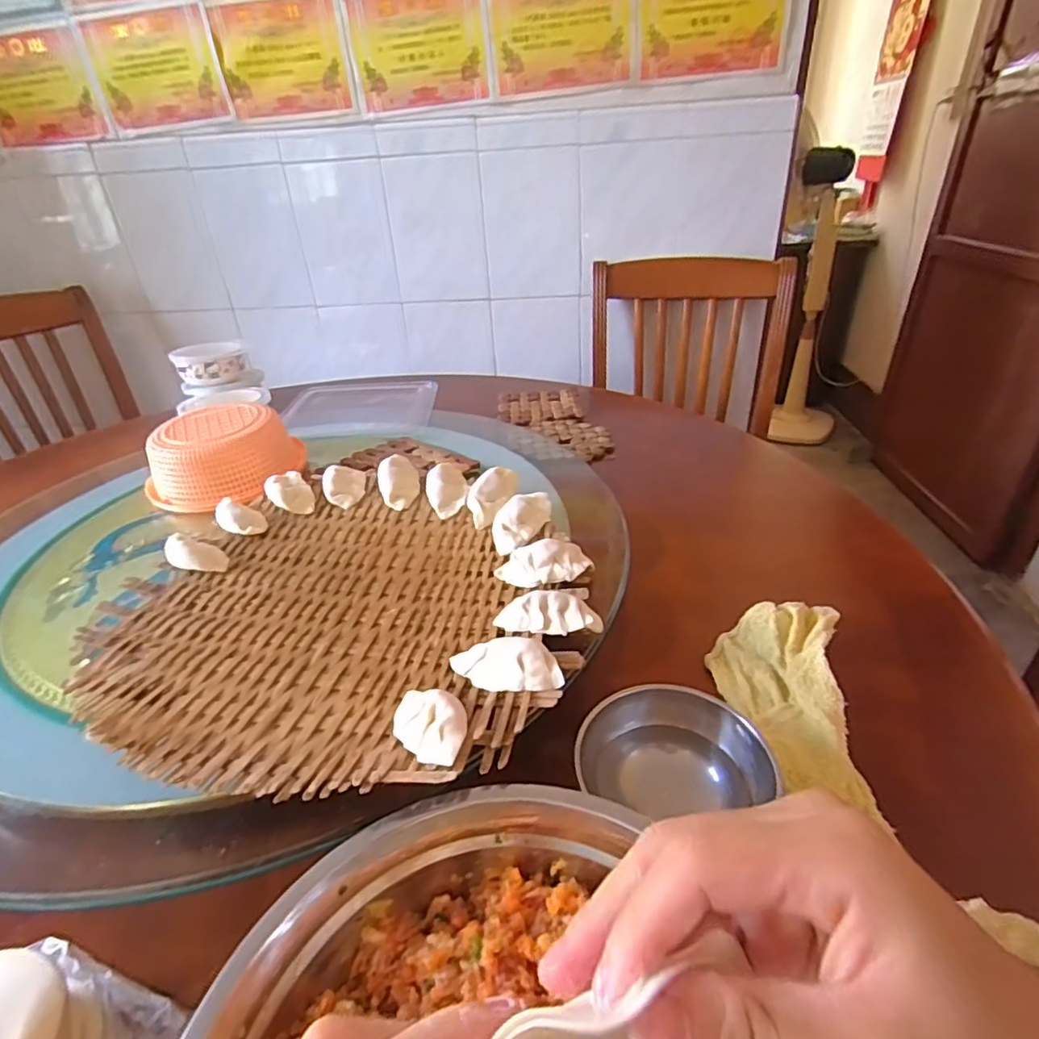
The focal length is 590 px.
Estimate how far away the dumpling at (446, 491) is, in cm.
58.1
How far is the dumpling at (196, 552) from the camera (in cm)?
50.8
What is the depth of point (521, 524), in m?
0.513
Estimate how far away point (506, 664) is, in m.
0.366
